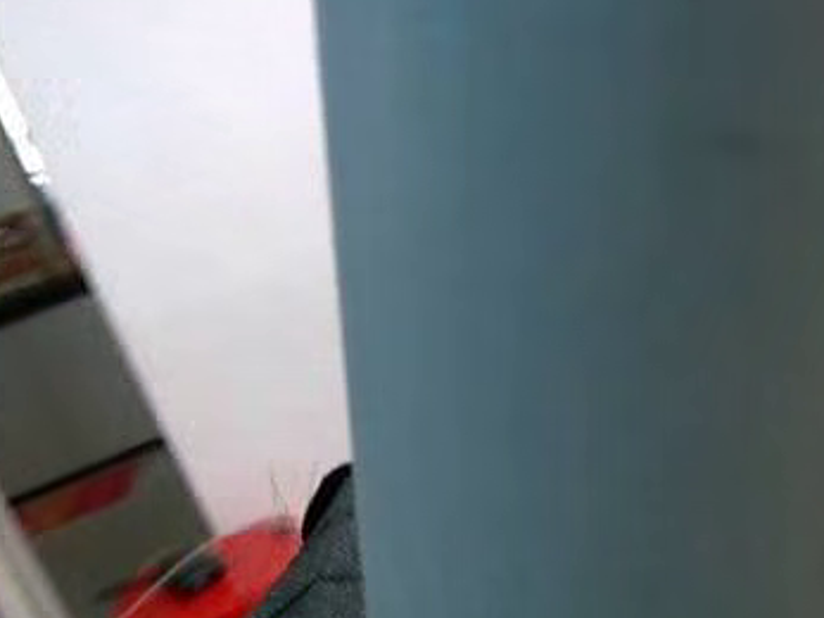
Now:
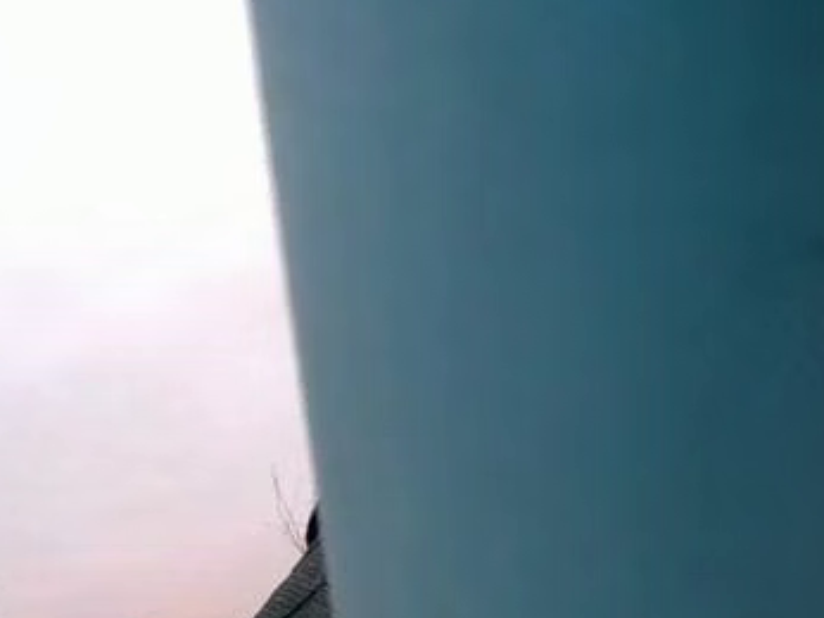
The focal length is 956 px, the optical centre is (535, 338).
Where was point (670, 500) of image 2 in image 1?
out of view
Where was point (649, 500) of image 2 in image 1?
out of view
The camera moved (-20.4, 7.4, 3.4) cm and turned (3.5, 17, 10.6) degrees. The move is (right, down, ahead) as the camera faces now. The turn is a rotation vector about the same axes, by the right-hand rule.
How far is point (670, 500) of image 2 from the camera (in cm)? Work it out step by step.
In image 1: out of view, so can't triangulate
Estimated depth ≈ 4.9 cm
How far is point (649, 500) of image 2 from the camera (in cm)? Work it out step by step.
In image 1: out of view, so can't triangulate
Estimated depth ≈ 4.9 cm
